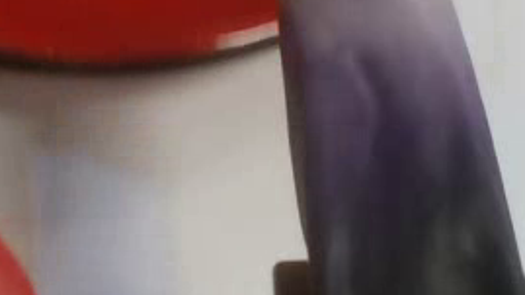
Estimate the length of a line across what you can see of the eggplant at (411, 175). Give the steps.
Actual size ≈ 2.6 cm
Endpoints: (299, 202), (494, 156)
Apparent size = sqrt((494 - 299)^2 + (202 - 156)^2) = 200 px
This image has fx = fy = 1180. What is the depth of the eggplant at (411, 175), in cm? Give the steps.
Distance from the camera = focal length * actual size / apparent size = 1180 * 2.6 / 200 = 15.3 cm
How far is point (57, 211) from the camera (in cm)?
28.5
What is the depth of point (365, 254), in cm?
14.7
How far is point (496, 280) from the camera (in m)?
0.146
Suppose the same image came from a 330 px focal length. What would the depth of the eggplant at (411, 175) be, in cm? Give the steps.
Distance from the camera = focal length * actual size / apparent size = 330 * 2.6 / 200 = 4.3 cm
